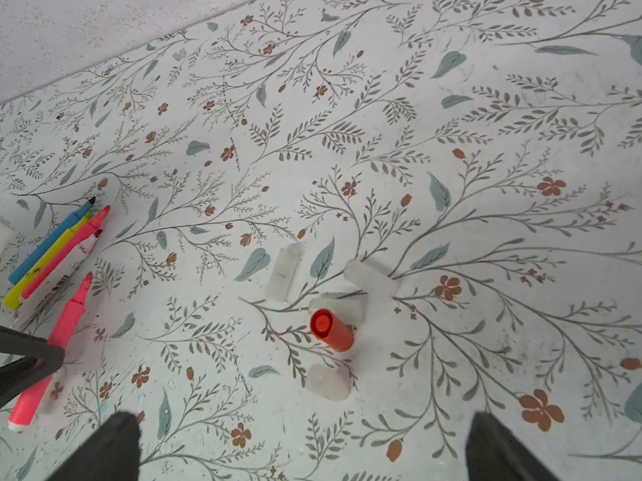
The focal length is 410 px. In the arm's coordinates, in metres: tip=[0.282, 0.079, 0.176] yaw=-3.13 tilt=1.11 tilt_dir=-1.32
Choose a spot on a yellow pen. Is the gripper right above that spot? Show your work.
Yellow pen: pixel (13, 300)
Going straight down, the gripper lands at: (432, 468)
Offset right in the image ≈ -0.395 m
Offset up in the image ≈ 0.147 m
Image right, in the arm's axes = (cos(yaw), sin(yaw)) = (cos(-3.13), sin(-3.13)) = (-1.000, -0.012)
Image up, in the arm's axes = (-sin(yaw), cos(yaw)) = (0.012, -1.000)
Move = offset right × image right + offset up × image up = -0.395 × (-1.000, -0.012) + 0.147 × (0.012, -1.000) = (0.397, -0.142) m
Goal = tip + move = (0.282, 0.079) + (0.397, -0.142) = (0.679, -0.063) m
Distance to move = √(0.397² + (-0.142)²) = 0.422 m
Lined up (within 0.02 m)? 0.422 ≥ 0.02, so no
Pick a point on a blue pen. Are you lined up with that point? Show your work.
Blue pen: pixel (78, 214)
Going straight down, the gripper lands at: (432, 468)
Offset right in the image ≈ -0.335 m
Offset up in the image ≈ 0.229 m
Image right, in the arm's axes = (cos(yaw), sin(yaw)) = (cos(-3.13), sin(-3.13)) = (-1.000, -0.012)
Image up, in the arm's axes = (-sin(yaw), cos(yaw)) = (0.012, -1.000)
Move = offset right × image right + offset up × image up = -0.335 × (-1.000, -0.012) + 0.229 × (0.012, -1.000) = (0.338, -0.225) m
Goal = tip + move = (0.282, 0.079) + (0.338, -0.225) = (0.620, -0.146) m
Distance to move = √(0.338² + (-0.225)²) = 0.406 m
Lined up (within 0.02 m)? 0.406 ≥ 0.02, so no
